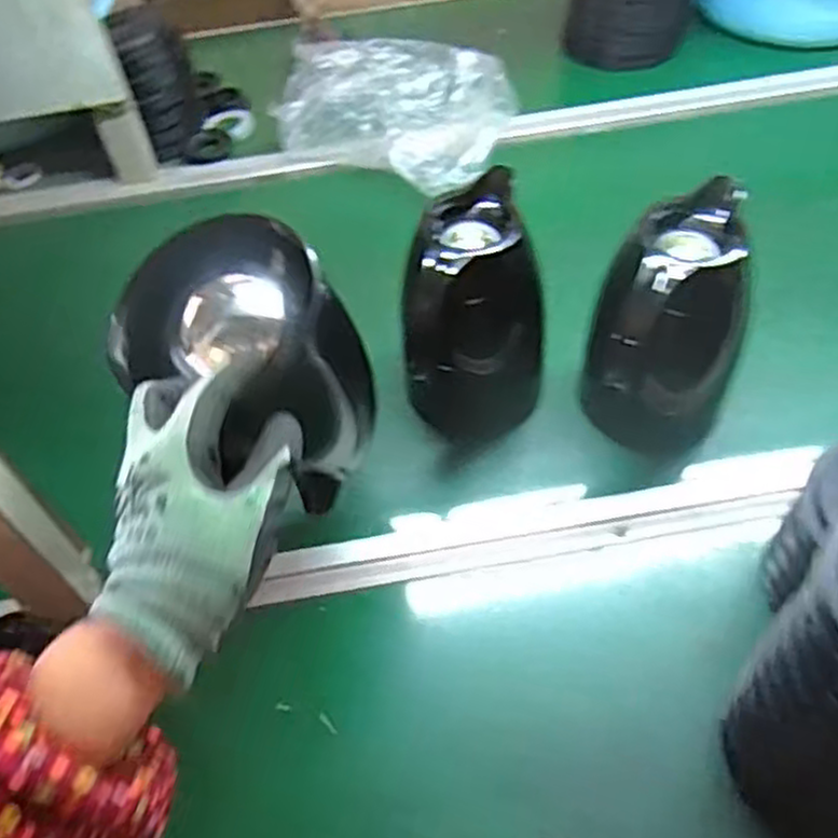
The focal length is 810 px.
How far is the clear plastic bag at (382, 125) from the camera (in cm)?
97.0
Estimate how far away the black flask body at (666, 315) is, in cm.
65.1
